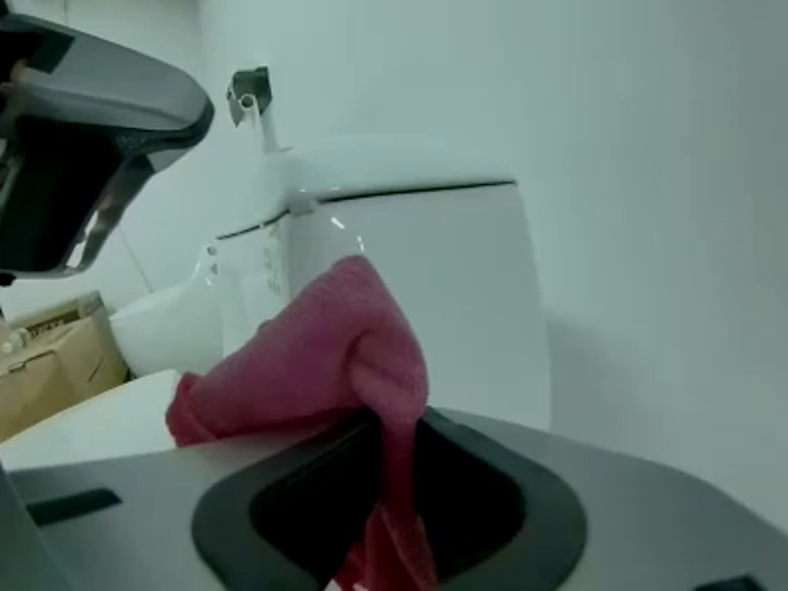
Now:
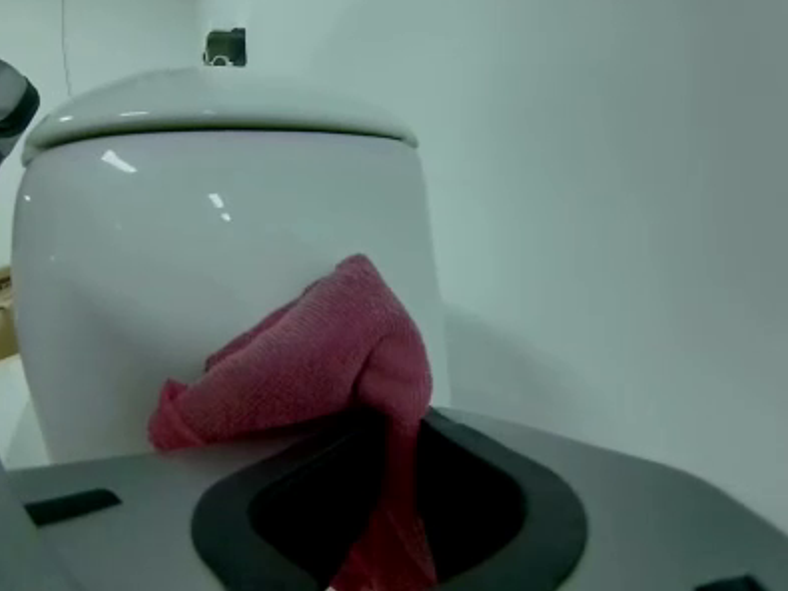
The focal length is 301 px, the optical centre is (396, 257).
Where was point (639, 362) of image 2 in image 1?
[670, 324]
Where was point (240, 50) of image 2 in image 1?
[264, 88]
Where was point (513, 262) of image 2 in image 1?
[563, 260]
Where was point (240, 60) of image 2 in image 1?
[265, 98]
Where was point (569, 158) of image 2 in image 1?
[601, 176]
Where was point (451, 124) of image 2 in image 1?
[500, 153]
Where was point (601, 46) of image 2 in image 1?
[619, 90]
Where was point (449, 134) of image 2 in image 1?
[499, 162]
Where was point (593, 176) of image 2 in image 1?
[620, 189]
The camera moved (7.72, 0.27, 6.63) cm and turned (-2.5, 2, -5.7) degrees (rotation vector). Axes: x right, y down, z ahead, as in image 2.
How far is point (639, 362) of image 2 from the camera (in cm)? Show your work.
In image 1: (670, 324)
Lens distortion: too large to triangulate
Depth ≈ 19.9 cm
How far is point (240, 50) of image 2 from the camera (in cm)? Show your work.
In image 1: (264, 88)
Lens distortion: too large to triangulate
Depth ≈ 73.5 cm
